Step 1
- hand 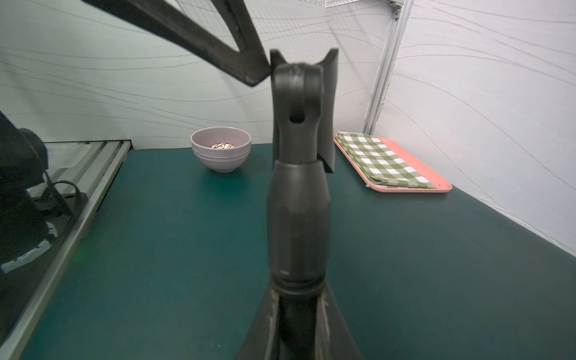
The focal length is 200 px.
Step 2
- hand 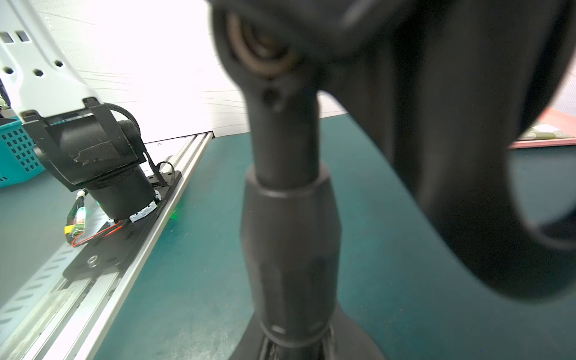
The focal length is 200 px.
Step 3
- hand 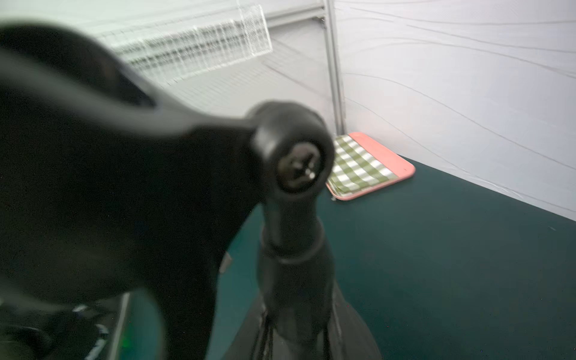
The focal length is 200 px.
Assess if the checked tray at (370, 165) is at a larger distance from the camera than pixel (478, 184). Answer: yes
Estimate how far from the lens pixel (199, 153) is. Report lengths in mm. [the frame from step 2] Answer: ~482 mm
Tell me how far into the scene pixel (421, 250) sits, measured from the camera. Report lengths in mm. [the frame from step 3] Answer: ~353 mm
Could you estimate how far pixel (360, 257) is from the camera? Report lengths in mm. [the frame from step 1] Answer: ~297 mm
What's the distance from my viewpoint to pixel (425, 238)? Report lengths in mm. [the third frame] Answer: ~369 mm
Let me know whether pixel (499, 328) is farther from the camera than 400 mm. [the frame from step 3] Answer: no
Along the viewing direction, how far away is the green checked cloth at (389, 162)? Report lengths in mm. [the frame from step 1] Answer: ~552 mm
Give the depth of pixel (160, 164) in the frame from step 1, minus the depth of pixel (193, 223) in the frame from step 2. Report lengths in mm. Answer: 141 mm
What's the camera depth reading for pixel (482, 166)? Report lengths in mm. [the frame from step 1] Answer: ~470 mm
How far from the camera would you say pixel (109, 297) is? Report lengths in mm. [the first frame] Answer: ~210 mm
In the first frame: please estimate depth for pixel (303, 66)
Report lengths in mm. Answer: ~62 mm
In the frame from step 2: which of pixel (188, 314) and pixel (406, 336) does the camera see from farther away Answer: pixel (188, 314)
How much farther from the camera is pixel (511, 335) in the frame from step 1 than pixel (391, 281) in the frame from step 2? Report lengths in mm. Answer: 39 mm
